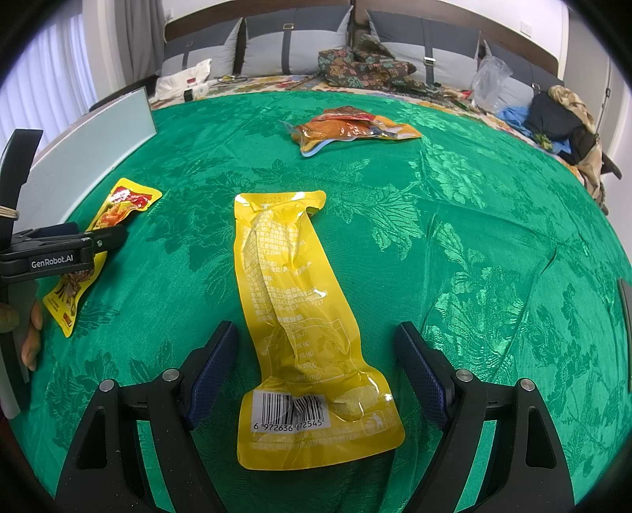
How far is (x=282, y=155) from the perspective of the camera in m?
0.245

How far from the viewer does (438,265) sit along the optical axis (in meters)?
0.151

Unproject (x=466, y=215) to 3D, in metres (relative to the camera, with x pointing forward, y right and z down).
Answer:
(0.183, 0.136, -0.040)

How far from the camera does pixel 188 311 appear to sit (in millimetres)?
134

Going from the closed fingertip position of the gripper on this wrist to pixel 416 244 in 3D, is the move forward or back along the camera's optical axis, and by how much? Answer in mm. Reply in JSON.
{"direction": "forward", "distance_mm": 33}

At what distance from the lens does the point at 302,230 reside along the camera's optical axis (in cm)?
15.0

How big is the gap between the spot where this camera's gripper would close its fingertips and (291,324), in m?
0.025

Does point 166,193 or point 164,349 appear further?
point 166,193

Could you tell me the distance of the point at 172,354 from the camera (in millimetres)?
117

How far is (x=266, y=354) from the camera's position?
11.0 centimetres

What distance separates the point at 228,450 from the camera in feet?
0.283

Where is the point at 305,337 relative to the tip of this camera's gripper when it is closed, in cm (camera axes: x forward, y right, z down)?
(-2.5, -0.5, -0.2)

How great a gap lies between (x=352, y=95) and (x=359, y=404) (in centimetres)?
51.8

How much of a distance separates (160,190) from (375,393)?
0.885ft

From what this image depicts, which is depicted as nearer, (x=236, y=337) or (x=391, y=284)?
(x=236, y=337)

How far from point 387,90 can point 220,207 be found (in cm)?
86.6

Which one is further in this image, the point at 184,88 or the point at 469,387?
the point at 184,88

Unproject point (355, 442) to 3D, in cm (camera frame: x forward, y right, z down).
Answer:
(7.6, 1.7, 7.2)

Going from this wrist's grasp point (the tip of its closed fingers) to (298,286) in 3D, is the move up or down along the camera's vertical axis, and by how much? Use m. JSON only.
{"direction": "up", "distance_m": 0.023}

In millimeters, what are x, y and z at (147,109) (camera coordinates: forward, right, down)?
(303, -305, -277)

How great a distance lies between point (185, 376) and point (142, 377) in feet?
0.231

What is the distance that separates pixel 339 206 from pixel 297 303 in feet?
0.327

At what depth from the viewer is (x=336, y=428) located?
8.0 centimetres

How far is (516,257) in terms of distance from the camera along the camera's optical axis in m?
0.153

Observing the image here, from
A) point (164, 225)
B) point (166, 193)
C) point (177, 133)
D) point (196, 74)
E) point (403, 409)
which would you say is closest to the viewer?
point (403, 409)

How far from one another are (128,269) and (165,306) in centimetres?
6.1

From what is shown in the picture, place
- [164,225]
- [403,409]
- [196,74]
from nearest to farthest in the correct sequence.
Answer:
[403,409], [164,225], [196,74]
